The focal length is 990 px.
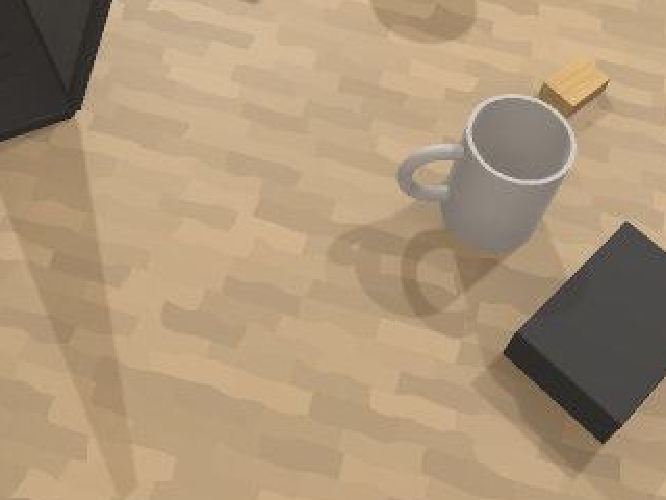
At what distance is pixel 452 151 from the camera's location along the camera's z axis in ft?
1.971

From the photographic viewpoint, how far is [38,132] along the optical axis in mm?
661

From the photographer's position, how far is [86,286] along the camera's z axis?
61.1cm

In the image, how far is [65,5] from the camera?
62.9 centimetres
